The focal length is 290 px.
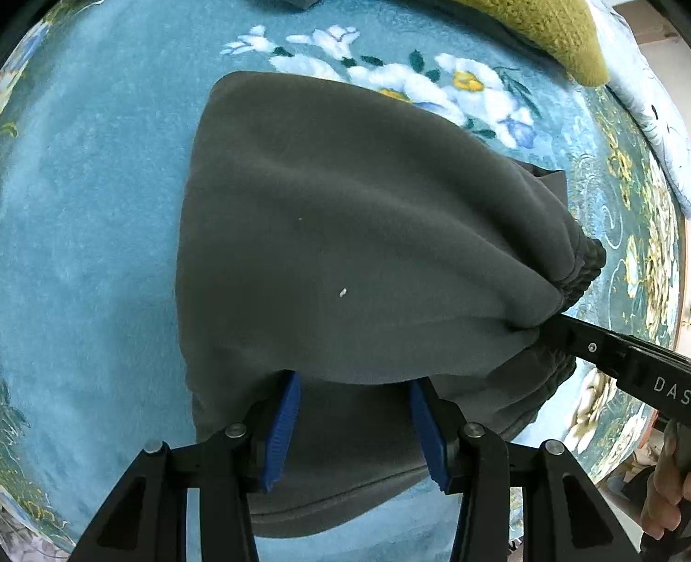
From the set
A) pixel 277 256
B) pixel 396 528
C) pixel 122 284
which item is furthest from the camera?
pixel 396 528

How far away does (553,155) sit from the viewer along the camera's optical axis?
18.0 centimetres

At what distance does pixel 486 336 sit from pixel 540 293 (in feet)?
0.132

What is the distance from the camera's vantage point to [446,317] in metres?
0.113

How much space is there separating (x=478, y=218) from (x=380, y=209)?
0.051 m

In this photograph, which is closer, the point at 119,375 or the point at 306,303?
the point at 306,303

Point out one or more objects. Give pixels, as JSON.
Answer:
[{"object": "blue floral blanket", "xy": [90, 207]}]

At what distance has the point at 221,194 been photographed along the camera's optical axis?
0.099 m

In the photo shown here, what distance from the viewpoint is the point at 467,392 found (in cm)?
12.7

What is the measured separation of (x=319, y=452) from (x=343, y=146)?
134 mm

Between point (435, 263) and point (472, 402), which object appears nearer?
point (435, 263)

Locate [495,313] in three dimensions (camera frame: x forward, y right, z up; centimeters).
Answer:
(12.2, 7.1, -1.5)

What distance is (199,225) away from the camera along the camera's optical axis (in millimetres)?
101

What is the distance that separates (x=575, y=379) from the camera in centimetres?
22.9

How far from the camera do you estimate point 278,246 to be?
0.319 ft

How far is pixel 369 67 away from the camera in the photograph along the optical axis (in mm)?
140

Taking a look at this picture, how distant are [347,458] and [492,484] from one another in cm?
8.3

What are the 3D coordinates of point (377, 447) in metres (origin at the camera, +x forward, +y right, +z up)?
(0.117, 0.015, -0.077)
